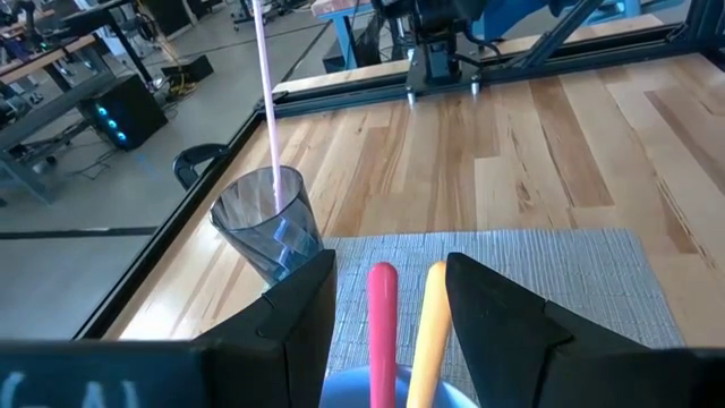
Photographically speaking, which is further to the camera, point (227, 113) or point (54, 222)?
point (227, 113)

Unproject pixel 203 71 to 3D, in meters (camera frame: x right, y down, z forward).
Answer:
(-2.149, -1.796, 4.848)

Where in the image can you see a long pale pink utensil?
(266,102)

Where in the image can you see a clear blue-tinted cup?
(266, 227)

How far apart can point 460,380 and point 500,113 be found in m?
0.43

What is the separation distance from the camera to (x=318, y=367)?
0.08m

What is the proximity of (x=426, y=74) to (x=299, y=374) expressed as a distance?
2.311 feet

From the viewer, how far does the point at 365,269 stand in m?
0.41

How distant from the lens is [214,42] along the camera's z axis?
5.51 metres

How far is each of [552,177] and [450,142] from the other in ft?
0.54

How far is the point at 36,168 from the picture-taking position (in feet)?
12.40

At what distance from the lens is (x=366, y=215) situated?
48.6 centimetres

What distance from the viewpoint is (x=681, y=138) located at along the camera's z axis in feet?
1.45

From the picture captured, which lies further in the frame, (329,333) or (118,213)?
(118,213)

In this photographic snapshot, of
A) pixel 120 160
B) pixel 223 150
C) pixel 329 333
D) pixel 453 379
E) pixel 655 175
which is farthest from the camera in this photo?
pixel 120 160

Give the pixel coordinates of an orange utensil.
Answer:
(428, 329)

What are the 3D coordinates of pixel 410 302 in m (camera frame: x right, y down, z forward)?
(0.045, 0.094, 0.365)

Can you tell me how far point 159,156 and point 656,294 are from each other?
11.987 ft

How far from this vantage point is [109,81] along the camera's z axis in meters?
3.55

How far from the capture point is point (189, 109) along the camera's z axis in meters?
4.02
